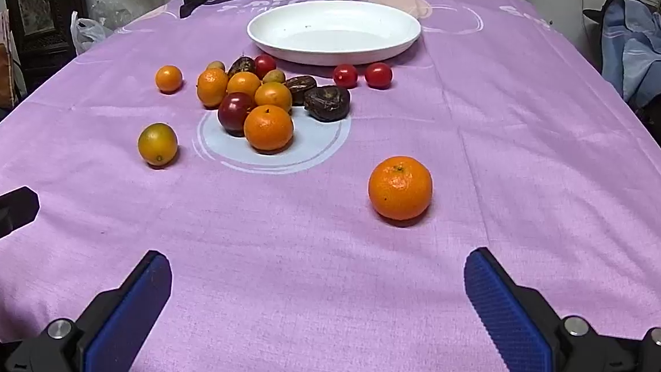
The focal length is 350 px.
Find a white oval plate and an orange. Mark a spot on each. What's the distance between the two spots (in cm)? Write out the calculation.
White oval plate: pixel (323, 31), depth ~ 54.9 cm
Orange: pixel (399, 182), depth ~ 23.1 cm
Difference in the image plane ~ 22.0 cm
Depth difference = 54.9 - 23.1 = 31.8 cm
Straight-line distance = sqrt(difference in the image plane**2 + depth difference**2) = sqrt(22.0**2 + 31.8**2) = 38.7 cm
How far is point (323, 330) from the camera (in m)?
0.175
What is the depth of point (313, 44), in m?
0.502
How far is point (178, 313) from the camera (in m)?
0.182
